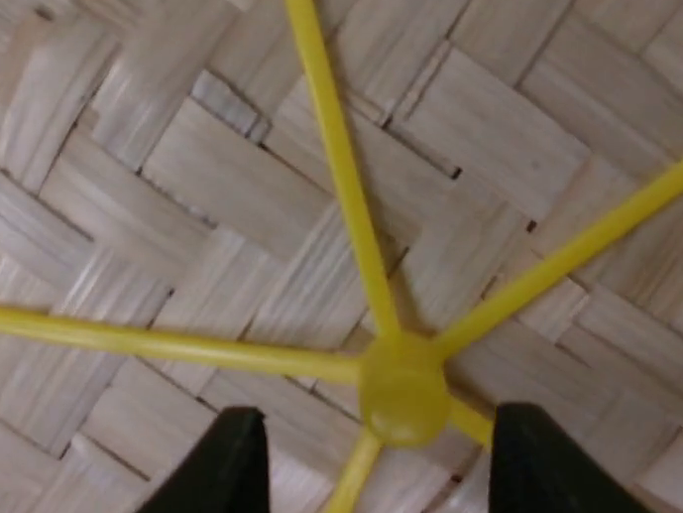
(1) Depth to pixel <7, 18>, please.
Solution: 6.0 inches
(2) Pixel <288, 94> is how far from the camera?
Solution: 5.8 inches
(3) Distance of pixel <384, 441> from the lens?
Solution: 5.8 inches
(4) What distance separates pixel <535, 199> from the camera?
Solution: 5.9 inches
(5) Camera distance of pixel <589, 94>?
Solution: 5.8 inches
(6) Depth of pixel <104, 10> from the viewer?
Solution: 5.9 inches
